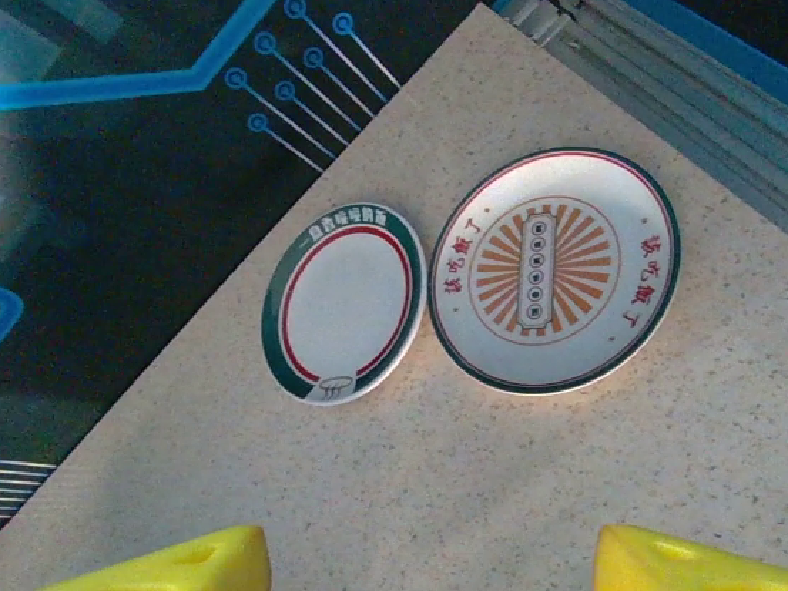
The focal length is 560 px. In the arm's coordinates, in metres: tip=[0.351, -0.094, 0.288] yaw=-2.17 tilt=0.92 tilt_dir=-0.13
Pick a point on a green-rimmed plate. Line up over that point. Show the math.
Green-rimmed plate: at (341, 302)
Where the gripper would land: (678, 538)
Offset right in the picture ~ -0.249 m
Offset up in the picture ~ 0.199 m
Picture right, in the arm's axes = (cos(yaw), sin(yaw)) = (cos(-2.17), sin(-2.17)) = (-0.564, -0.826)
Picture up, in the arm's axes = (-sin(yaw), cos(yaw)) = (0.826, -0.564)
Move = offset right * picture right + offset up * picture up = -0.249 * (-0.564, -0.826) + 0.199 * (0.826, -0.564) = (0.305, 0.093) m
New position = tip + move = (0.351, -0.094) + (0.305, 0.093) = (0.656, -0.001) m
Distance to move = sqrt(0.305**2 + 0.093**2) = 0.319 m
Already lined up (within 0.02 m)? 0.319 >= 0.02, so no
